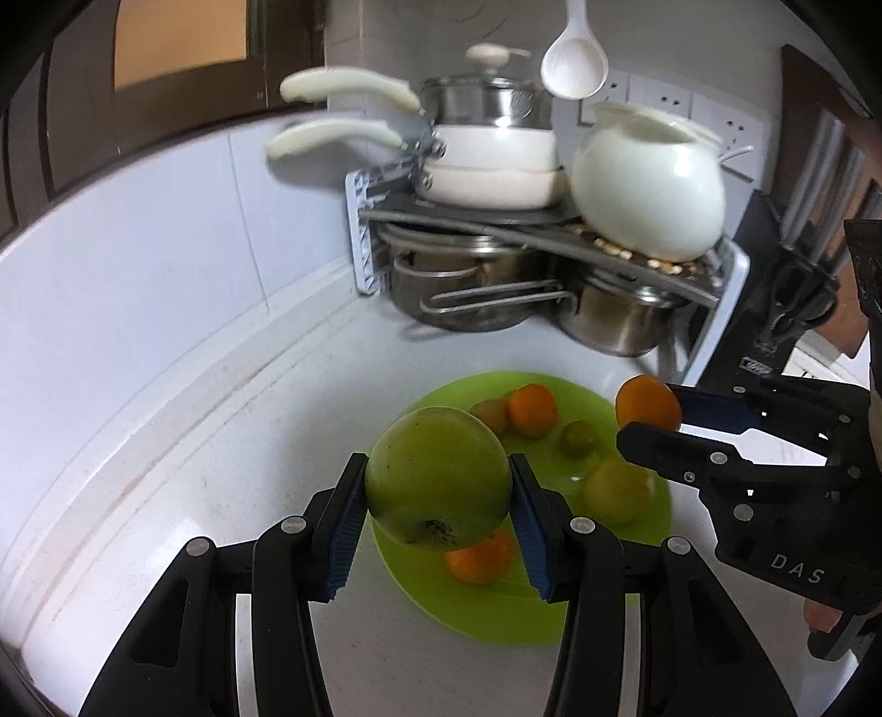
If the image is turned a quarter turn counterclockwise, does the orange near (644, 399) end up lower or higher than the large green fruit near (436, 476)?
higher
Suppose this picture is shown in a mirrored, selfie-style preview. Does the large green fruit near (436, 476) appear on the left or right side of the orange near (644, 399)?
right
